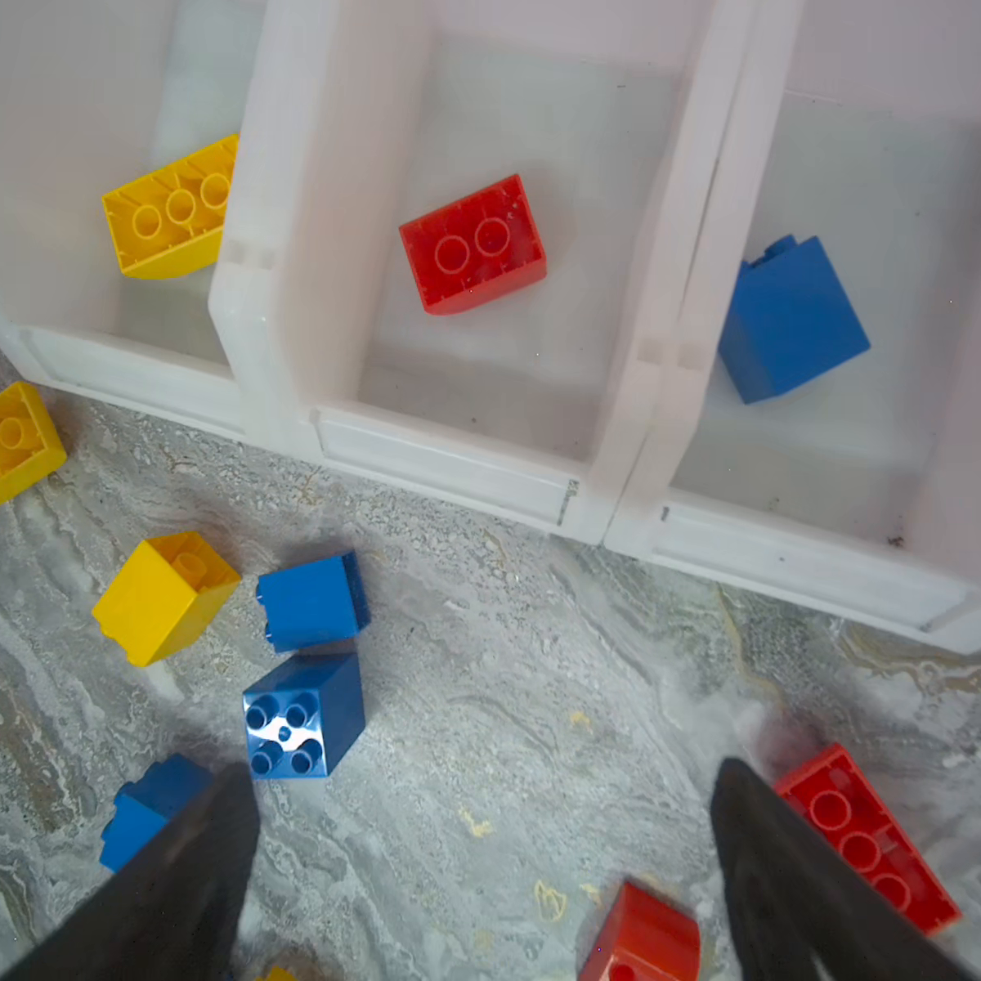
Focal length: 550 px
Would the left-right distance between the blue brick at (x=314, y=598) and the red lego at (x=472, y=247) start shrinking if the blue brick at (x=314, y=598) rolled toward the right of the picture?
yes

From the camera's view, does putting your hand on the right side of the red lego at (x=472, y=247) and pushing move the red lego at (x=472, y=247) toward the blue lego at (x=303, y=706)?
yes

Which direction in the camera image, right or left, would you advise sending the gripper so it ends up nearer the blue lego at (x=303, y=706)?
left

